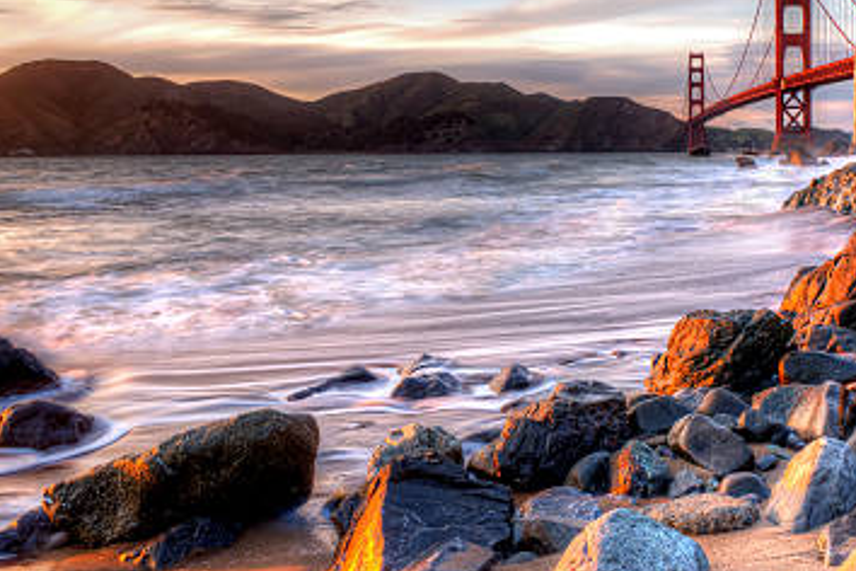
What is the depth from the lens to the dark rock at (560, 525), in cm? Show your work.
Edges: (515, 513), (603, 512)
True size across the view ≈ 23.8 cm
Size in the image = √((603 − 515)² + (513 − 512)²) = 88 px
Focal length ≈ 780 px
Depth = focal length × true size ÷ size in the image = 780 × 23.8 ÷ 88 = 211.0 cm
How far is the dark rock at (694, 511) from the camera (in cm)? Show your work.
Edges: (644, 513), (759, 507)
True size across the view ≈ 29.5 cm
Size in the image = √((759 − 644)² + (513 − 507)²) = 115 px
Depth = focal length × true size ÷ size in the image = 780 × 29.5 ÷ 115 = 200.1 cm
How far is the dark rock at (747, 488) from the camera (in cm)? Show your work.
Edges: (718, 484), (770, 492)
True size across the view ≈ 14.9 cm
Size in the image = √((770 − 718)² + (492 − 484)²) = 53 px
Depth = focal length × true size ÷ size in the image = 780 × 14.9 ÷ 53 = 219.3 cm
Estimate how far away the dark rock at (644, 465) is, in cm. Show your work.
Edges: (610, 469), (671, 469)
True size across the view ≈ 18.7 cm
Size in the image = 671 − 610 = 61 px
Depth = focal length × true size ÷ size in the image = 780 × 18.7 ÷ 61 = 239.1 cm
